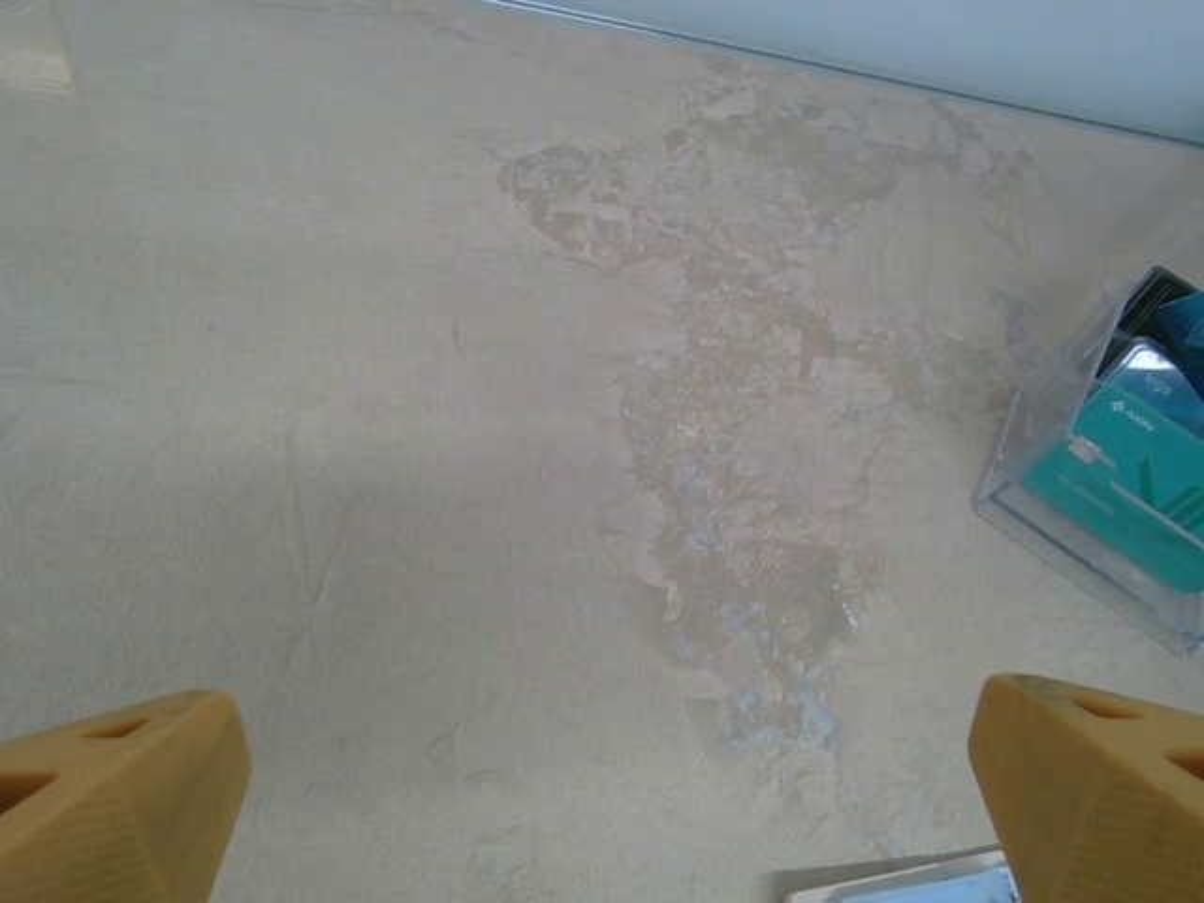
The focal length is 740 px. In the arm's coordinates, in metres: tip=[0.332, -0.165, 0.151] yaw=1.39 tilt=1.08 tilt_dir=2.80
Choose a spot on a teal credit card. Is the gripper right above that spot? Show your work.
Teal credit card: pixel (1125, 471)
Where the gripper would land: (456, 836)
Error right in the picture ~ 0.258 m
Error up in the picture ~ 0.142 m
Picture right, in the arm's axes = (cos(yaw), sin(yaw)) = (cos(1.39), sin(1.39)) = (0.180, 0.984)
Picture up, in the arm's axes = (-sin(yaw), cos(yaw)) = (-0.984, 0.180)
Move = error right * picture right + error up * picture up = 0.258 * (0.180, 0.984) + 0.142 * (-0.984, 0.180) = (-0.093, 0.279) m
New position = tip + move = (0.332, -0.165) + (-0.093, 0.279) = (0.239, 0.114) m
Length of the move = sqrt((-0.093)**2 + 0.279**2) = 0.294 m
Lined up (within 0.02 m)? 0.294 >= 0.02, so no
